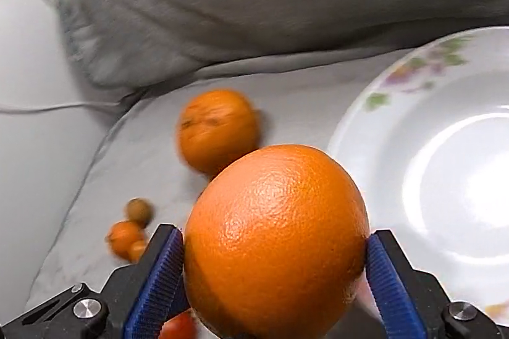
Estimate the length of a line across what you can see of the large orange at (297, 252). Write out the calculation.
Real size ≈ 5.8 cm
Edges: (189, 216), (361, 273)
Size in the image = √((361 - 189)² + (273 - 216)²) = 181 px
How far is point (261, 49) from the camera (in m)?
0.373
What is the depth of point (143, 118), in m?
0.486
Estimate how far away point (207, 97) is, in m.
0.304
